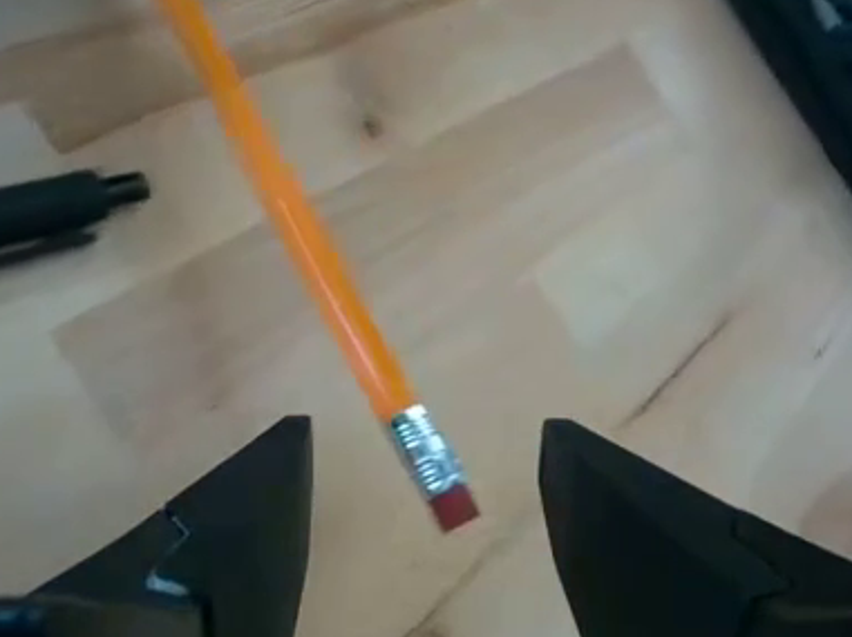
### Would pulling the orange pencil at pixel [291, 206] to the left bring it closer to the centre of the photo?
no

### After a quarter turn to the left, which edge would the orange pencil at pixel [291, 206] be closer to, the top or bottom?
bottom

